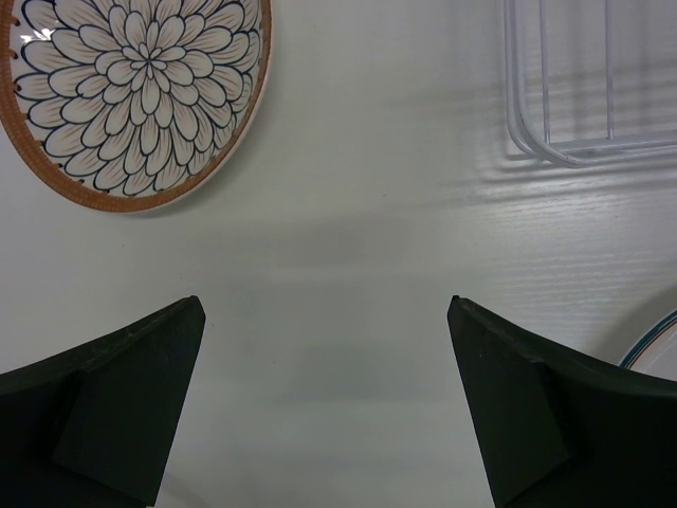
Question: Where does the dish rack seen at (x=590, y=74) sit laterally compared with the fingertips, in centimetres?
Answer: right: 14.1 cm

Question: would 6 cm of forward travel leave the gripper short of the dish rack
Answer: yes

